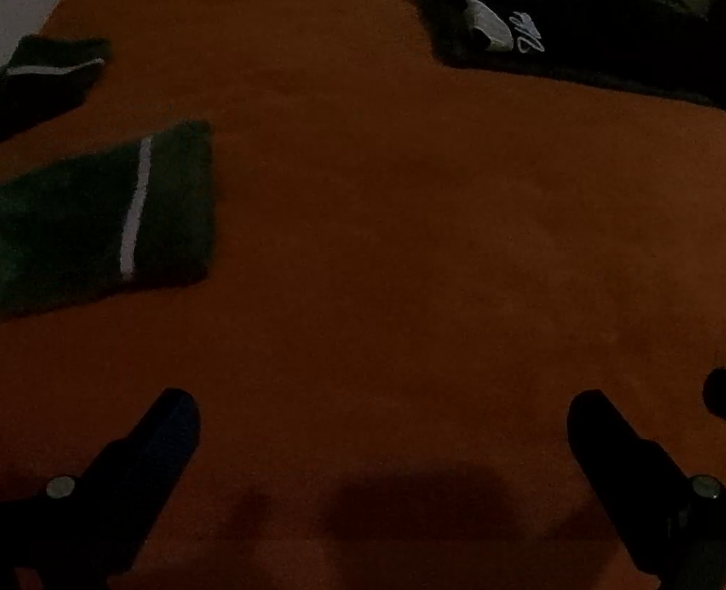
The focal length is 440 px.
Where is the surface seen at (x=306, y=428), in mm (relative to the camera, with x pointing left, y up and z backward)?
(36, -83, -267)

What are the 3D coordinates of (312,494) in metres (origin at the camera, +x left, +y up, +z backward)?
(0.031, -0.119, -0.245)

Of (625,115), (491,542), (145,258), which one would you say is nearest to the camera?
(491,542)

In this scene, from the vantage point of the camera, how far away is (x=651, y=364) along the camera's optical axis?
27.7 centimetres

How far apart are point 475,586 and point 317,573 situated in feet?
0.298

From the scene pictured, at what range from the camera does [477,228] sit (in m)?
0.346

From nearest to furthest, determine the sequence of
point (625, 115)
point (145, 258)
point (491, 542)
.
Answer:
point (491, 542)
point (145, 258)
point (625, 115)

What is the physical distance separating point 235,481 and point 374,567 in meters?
0.097

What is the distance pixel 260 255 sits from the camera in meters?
0.336

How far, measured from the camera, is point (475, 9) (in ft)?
1.546

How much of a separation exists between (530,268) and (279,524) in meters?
0.254

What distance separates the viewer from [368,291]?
31.8cm

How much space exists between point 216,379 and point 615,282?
30.9cm

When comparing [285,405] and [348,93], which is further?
[348,93]

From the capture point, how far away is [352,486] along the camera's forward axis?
9.75 inches

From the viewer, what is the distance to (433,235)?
0.343 meters

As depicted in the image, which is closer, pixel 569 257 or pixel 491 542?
pixel 491 542

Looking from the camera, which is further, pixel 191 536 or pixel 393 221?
pixel 393 221

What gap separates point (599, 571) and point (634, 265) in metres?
0.244

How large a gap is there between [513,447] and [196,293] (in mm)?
247

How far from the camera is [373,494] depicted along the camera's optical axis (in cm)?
24.4

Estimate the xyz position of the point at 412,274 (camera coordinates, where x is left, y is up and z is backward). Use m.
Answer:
(-0.036, 0.015, -0.324)

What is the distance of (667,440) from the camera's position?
0.809 feet
